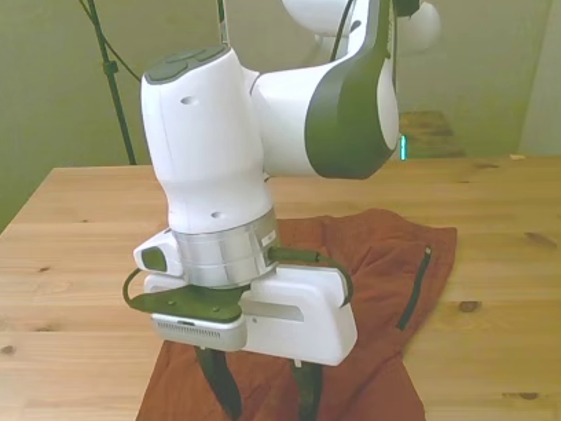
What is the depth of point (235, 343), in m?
0.479
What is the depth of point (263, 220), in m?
0.430
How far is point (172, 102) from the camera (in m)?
0.385
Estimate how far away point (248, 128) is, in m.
0.409
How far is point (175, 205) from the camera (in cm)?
42.3
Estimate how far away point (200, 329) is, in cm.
49.6
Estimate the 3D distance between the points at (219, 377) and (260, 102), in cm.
26.3
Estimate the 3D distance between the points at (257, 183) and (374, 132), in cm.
10.0
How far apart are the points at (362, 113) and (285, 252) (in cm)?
12.4
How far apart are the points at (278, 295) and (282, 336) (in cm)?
3.9
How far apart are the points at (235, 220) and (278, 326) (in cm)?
9.8
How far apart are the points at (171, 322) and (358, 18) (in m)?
0.332
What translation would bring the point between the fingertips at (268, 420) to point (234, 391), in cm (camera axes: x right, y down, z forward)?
-3.5, -2.1, 1.9
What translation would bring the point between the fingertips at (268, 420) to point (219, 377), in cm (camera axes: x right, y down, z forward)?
-4.7, -4.2, -0.2
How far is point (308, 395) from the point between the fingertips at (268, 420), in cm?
7.3
